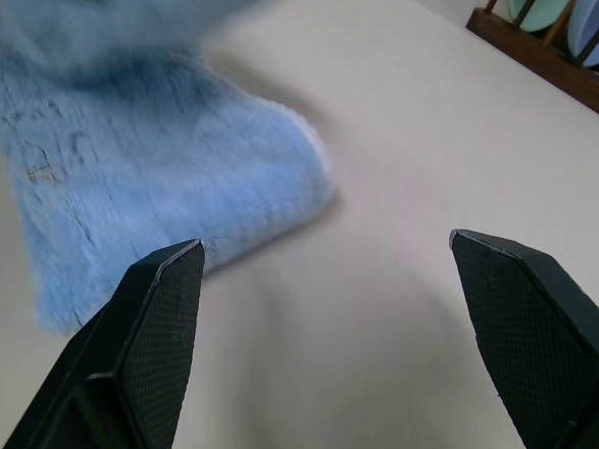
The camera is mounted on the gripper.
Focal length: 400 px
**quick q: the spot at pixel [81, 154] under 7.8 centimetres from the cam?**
no

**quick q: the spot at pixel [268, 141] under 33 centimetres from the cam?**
yes

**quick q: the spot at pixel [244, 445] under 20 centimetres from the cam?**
yes

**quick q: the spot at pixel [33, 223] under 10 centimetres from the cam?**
no

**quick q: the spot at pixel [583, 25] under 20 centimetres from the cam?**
no

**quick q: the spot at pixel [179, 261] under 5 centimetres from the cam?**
no

